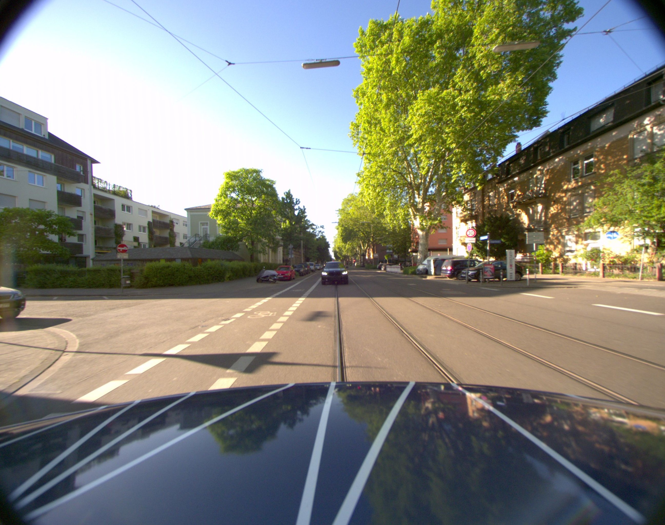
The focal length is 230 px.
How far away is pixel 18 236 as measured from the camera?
60.1ft

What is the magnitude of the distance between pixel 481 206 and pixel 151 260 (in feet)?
135

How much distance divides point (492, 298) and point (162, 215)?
181 feet

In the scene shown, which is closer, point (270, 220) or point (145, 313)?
point (145, 313)

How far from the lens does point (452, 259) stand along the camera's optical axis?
881 inches

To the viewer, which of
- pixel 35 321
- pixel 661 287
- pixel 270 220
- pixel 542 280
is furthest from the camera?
pixel 270 220

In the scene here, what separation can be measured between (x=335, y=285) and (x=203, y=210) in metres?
27.9

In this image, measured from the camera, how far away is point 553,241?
946 inches

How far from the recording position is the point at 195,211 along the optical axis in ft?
116

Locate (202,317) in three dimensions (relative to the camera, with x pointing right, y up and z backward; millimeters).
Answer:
(-4257, -1716, -7565)

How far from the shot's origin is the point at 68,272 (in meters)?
17.2

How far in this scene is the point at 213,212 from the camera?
28.1 metres

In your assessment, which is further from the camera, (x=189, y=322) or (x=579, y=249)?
(x=579, y=249)

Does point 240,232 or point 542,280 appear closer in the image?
point 542,280

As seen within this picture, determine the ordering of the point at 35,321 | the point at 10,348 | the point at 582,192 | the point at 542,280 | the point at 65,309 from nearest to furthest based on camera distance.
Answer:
the point at 10,348, the point at 35,321, the point at 65,309, the point at 542,280, the point at 582,192

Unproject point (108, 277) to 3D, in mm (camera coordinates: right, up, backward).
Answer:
(-16036, -856, -16639)

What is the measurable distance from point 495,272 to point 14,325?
21960 millimetres

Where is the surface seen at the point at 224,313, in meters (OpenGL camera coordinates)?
(-3.85, -1.69, -8.19)

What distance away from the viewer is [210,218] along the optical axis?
34.8 metres

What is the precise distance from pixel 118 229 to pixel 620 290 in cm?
5162

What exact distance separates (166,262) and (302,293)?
12.2m

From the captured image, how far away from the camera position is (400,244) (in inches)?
2519

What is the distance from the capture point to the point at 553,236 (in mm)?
24020
